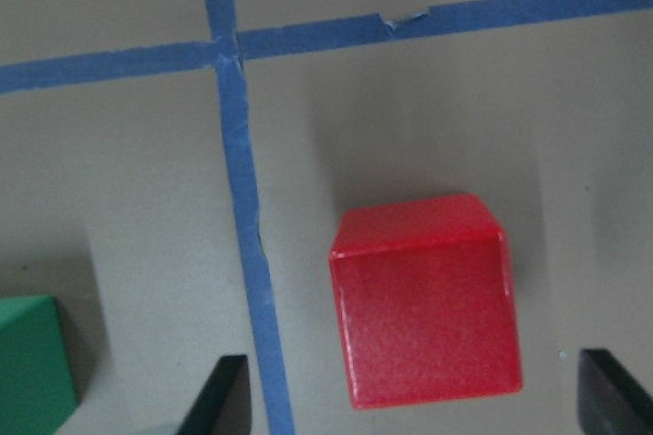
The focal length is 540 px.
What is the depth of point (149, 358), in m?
0.208
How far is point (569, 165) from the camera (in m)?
0.190
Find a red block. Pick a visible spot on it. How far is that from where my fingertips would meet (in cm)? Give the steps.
Where the fingertips would meet: at (410, 363), depth ~ 16.0 cm
Red block: at (423, 278), depth ~ 14.9 cm
Ahead = object depth - fingertip depth = 14.9 - 16.0 = -1.1 cm
Right of the fingertips ~ 0.3 cm
Down from the fingertips ~ -2.7 cm
Total distance = sqrt(ahead**2 + right**2 + down**2) = sqrt((-1.1)**2 + 0.3**2 + (-2.7)**2) = 2.9 cm
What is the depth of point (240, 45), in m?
0.188
